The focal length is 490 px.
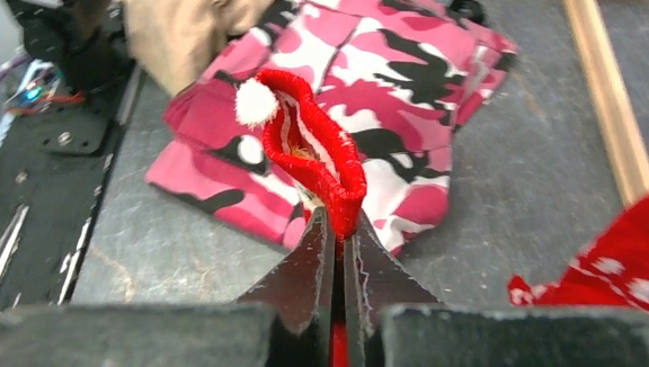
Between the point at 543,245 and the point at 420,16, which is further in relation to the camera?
the point at 420,16

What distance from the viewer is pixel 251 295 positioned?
83mm

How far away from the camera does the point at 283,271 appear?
0.311 ft

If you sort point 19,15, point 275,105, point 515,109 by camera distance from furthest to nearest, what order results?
point 515,109 > point 19,15 > point 275,105

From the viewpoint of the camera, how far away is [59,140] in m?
0.50

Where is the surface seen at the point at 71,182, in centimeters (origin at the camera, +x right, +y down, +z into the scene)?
(-24.6, -0.1, 48.5)

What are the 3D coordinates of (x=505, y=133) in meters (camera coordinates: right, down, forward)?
(0.190, -0.053, 0.499)

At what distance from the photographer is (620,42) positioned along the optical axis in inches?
21.77

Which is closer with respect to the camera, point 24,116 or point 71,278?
point 71,278

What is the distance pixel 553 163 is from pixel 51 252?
48.7cm

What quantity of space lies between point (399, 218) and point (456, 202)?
0.09 meters

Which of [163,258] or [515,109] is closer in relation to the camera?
[163,258]

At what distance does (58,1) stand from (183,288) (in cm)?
26.1

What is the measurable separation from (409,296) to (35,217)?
48.1 cm

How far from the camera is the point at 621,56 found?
54.4 centimetres

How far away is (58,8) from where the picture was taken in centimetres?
40.6

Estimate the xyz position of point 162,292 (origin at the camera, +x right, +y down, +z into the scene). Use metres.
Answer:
(-0.140, 0.094, 0.435)

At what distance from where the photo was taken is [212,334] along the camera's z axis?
0.03m

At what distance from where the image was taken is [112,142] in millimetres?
506

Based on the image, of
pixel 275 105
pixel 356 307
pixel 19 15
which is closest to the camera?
pixel 356 307

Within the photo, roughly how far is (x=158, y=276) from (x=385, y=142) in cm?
23.9

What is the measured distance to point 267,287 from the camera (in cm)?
8.7

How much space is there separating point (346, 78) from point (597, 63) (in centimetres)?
27.3
